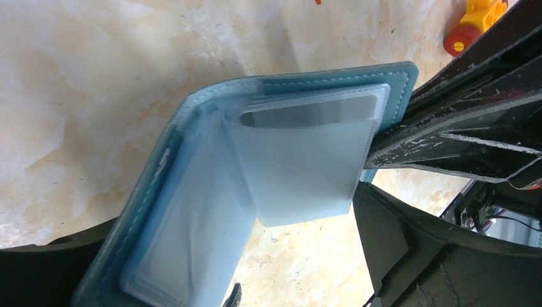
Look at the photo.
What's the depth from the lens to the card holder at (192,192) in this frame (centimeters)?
I'd say 9.9 centimeters.
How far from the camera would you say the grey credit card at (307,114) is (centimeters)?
That's 10.5 centimeters.
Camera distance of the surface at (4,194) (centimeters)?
Close to 11.0 centimeters.
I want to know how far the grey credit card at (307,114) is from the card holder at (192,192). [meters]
~0.051 meters
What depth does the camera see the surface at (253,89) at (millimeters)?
It's roughly 99 millimeters from the lens.
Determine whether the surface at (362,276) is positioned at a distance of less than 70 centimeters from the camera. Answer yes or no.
Yes.
